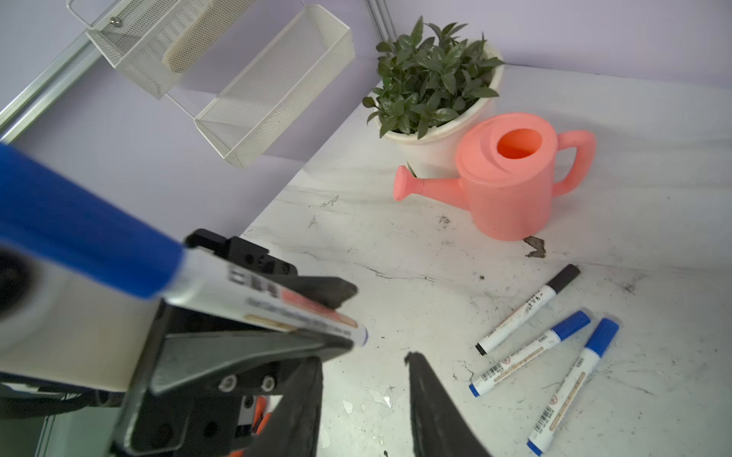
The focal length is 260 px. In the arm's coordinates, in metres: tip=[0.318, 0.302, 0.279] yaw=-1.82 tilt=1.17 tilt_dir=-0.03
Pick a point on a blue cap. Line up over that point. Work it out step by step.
Blue cap: pixel (606, 330)
Spot straight below the gripper: (468, 406)
Error right in the picture ≈ 0.143 m
Error up in the picture ≈ 0.052 m
Picture right, in the arm's axes = (cos(yaw), sin(yaw)) = (cos(-1.82), sin(-1.82)) = (-0.247, -0.969)
Picture up, in the arm's axes = (-sin(yaw), cos(yaw)) = (0.969, -0.247)
Move = error right × picture right + error up × picture up = 0.143 × (-0.247, -0.969) + 0.052 × (0.969, -0.247) = (0.015, -0.151) m
Goal = tip + move = (0.318, 0.302) + (0.015, -0.151) = (0.333, 0.151) m
Distance to move = √(0.015² + (-0.151)²) = 0.152 m
Lined up to begin with (within 0.02 m)? 0.152 ≥ 0.02, so no
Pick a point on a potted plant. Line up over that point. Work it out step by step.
Potted plant: pixel (440, 75)
Spot straight below the gripper: (468, 406)
Error right in the picture ≈ 0.066 m (measured in the arm's xy plane; from this camera angle, the point appears left of the landing spot)
Error up in the picture ≈ 0.271 m
Picture right, in the arm's axes = (cos(yaw), sin(yaw)) = (cos(-1.82), sin(-1.82)) = (-0.247, -0.969)
Picture up, in the arm's axes = (-sin(yaw), cos(yaw)) = (0.969, -0.247)
Move = error right × picture right + error up × picture up = 0.066 × (-0.247, -0.969) + 0.271 × (0.969, -0.247) = (0.246, -0.131) m
Goal = tip + move = (0.318, 0.302) + (0.246, -0.131) = (0.564, 0.171) m
Distance to move = √(0.246² + (-0.131)²) = 0.279 m
Lined up to begin with (within 0.02 m)? 0.279 ≥ 0.02, so no
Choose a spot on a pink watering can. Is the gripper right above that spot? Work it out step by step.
Pink watering can: pixel (504, 187)
Spot straight below the gripper: (468, 406)
Error right in the picture ≈ 0.092 m
Error up in the picture ≈ 0.161 m
Picture right, in the arm's axes = (cos(yaw), sin(yaw)) = (cos(-1.82), sin(-1.82)) = (-0.247, -0.969)
Picture up, in the arm's axes = (-sin(yaw), cos(yaw)) = (0.969, -0.247)
Move = error right × picture right + error up × picture up = 0.092 × (-0.247, -0.969) + 0.161 × (0.969, -0.247) = (0.133, -0.129) m
Goal = tip + move = (0.318, 0.302) + (0.133, -0.129) = (0.451, 0.173) m
Distance to move = √(0.133² + (-0.129)²) = 0.185 m
Lined up (within 0.02 m)? 0.185 ≥ 0.02, so no
